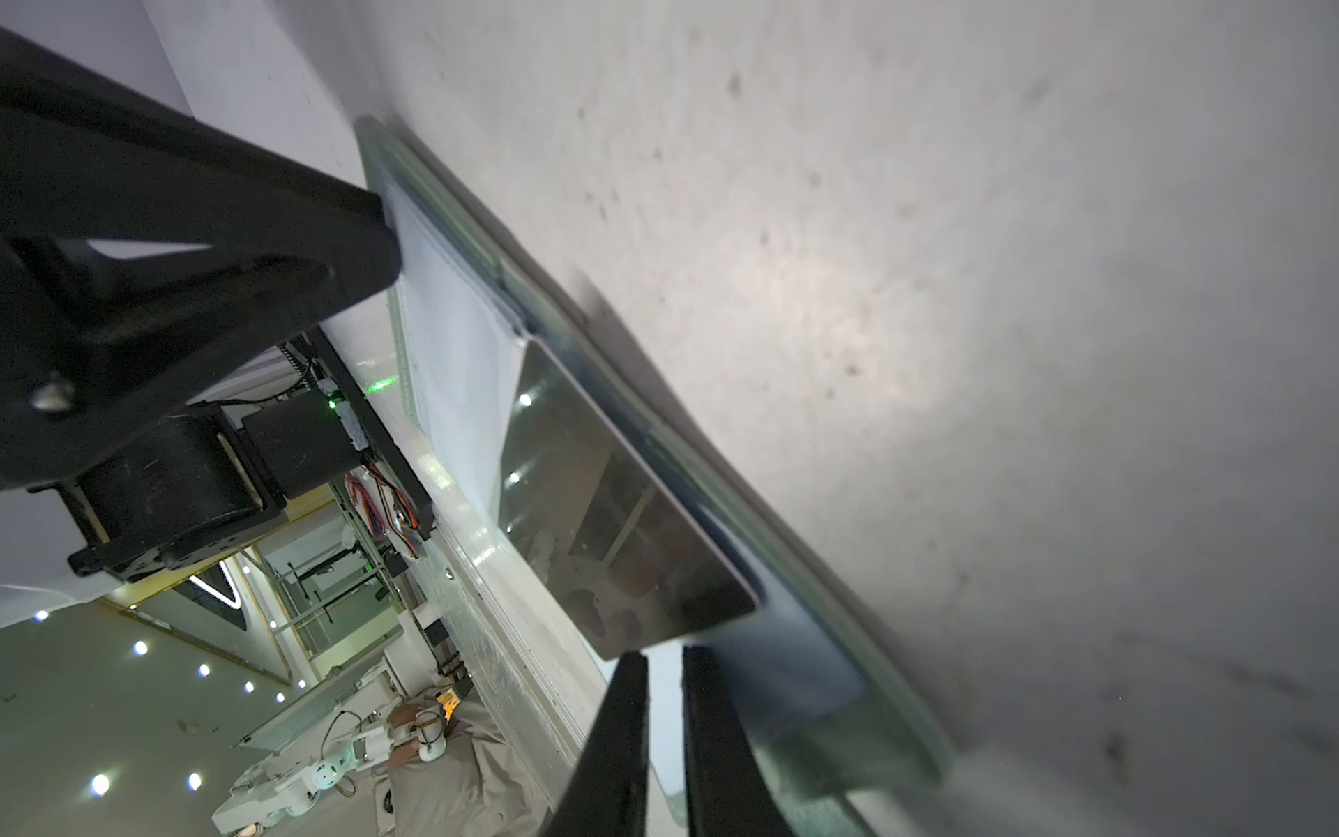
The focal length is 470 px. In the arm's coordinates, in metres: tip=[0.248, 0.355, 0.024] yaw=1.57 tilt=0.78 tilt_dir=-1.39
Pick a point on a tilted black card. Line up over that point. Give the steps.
Tilted black card: at (616, 508)
Where the gripper would land: (683, 655)
Gap right in the image ≈ -0.019 m
Gap up in the image ≈ 0.027 m
Image right, in the arm's axes = (cos(yaw), sin(yaw)) = (cos(1.57), sin(1.57)) = (0.001, 1.000)
Image up, in the arm's axes = (-sin(yaw), cos(yaw)) = (-1.000, 0.001)
Move = gap right · image right + gap up · image up = -0.019 · (0.001, 1.000) + 0.027 · (-1.000, 0.001) = (-0.027, -0.019) m
Target = tip + move = (0.248, 0.355) + (-0.027, -0.019) = (0.221, 0.336) m
Length of the move = √((-0.027)² + (-0.019)²) = 0.033 m
Lined up already (within 0.02 m)? 0.033 ≥ 0.02, so no
